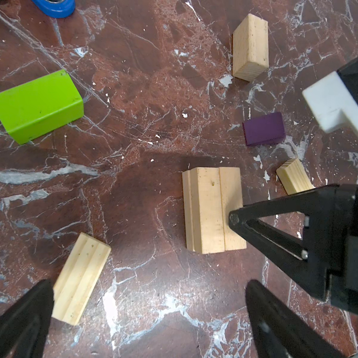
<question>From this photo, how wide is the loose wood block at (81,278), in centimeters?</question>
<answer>2.9 centimeters</answer>
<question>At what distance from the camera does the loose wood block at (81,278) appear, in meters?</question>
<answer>0.163 meters</answer>
